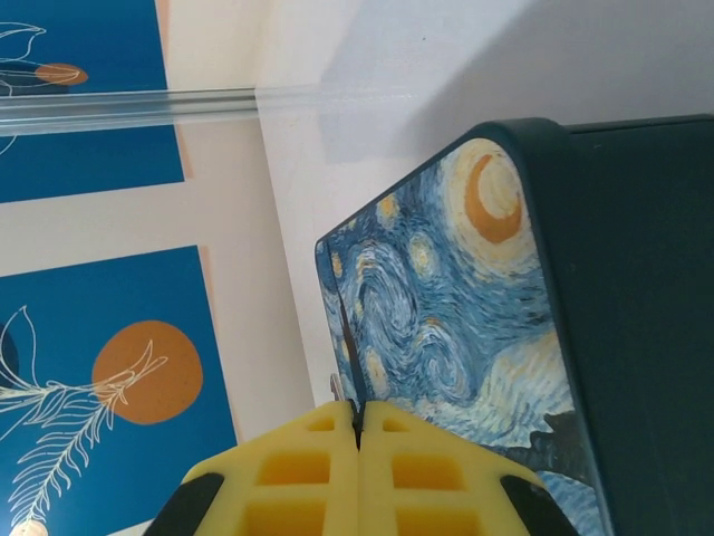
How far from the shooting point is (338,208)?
0.423 m

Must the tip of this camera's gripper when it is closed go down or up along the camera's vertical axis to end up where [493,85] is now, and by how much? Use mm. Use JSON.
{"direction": "up", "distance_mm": 117}

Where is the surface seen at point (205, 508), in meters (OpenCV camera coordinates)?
(-0.019, 0.031, 0.057)

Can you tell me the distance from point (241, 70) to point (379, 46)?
44.3 centimetres

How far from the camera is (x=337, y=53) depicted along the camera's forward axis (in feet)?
1.173

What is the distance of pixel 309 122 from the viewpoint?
0.460 m

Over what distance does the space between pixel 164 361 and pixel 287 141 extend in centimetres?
40.3

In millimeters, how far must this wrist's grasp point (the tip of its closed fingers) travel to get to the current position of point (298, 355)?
685

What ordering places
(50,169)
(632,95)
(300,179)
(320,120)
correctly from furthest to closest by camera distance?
(50,169), (300,179), (320,120), (632,95)

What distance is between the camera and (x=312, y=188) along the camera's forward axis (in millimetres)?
490

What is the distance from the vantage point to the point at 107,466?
663 millimetres

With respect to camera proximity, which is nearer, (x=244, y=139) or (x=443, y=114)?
(x=443, y=114)

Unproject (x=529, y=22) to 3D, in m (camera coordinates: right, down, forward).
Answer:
(0.069, -0.097, 0.172)

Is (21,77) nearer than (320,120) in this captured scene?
No

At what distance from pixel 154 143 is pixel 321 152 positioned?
0.410 m

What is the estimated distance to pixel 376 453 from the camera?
0.069 meters

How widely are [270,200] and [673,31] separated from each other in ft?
2.239

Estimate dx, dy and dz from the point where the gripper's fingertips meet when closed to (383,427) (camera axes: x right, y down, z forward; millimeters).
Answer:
(4, -5, -15)

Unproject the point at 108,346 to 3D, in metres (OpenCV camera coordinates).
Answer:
(-0.380, 0.122, 0.672)

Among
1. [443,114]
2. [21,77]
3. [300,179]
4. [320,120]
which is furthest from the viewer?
[21,77]

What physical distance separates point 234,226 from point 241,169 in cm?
9.9

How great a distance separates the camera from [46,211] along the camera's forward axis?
2.153 feet

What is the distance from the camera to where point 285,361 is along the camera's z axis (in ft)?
2.475

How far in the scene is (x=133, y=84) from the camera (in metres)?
0.648

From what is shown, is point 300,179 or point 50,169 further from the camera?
point 50,169

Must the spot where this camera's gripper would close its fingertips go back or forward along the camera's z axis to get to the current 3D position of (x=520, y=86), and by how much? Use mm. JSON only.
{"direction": "forward", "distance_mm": 89}

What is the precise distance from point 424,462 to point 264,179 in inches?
28.91
